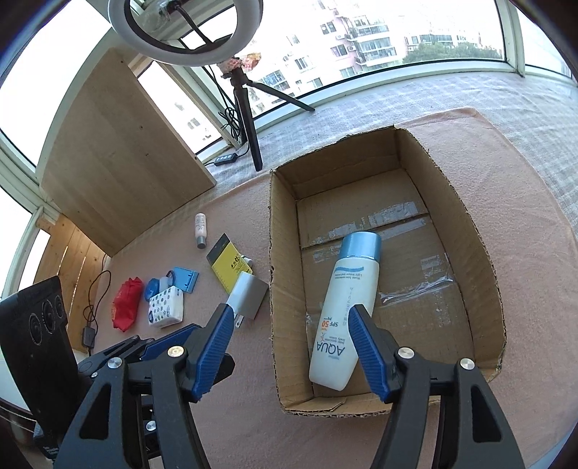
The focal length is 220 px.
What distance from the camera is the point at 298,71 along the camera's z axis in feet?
1.282

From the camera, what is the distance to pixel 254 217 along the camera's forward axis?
33.5 centimetres

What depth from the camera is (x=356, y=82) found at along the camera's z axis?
391 mm

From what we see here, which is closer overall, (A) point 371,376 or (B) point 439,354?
(A) point 371,376

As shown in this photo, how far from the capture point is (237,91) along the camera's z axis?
1.030 feet

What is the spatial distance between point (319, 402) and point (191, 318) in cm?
22.8

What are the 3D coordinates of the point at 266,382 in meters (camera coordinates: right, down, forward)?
(-0.025, 0.143, 0.210)

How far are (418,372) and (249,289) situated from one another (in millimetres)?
199

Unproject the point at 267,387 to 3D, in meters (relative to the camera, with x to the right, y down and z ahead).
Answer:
(-0.025, 0.148, 0.208)

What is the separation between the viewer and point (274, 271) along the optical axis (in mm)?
195

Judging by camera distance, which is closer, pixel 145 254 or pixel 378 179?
pixel 378 179

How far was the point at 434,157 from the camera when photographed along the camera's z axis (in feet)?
0.782

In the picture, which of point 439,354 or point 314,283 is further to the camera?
point 314,283

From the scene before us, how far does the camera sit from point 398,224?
221mm

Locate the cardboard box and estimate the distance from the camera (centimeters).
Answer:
(282, 259), 21.6 centimeters

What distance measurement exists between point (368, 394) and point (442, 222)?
0.176m

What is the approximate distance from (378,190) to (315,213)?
0.084 m

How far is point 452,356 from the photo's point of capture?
0.139 m
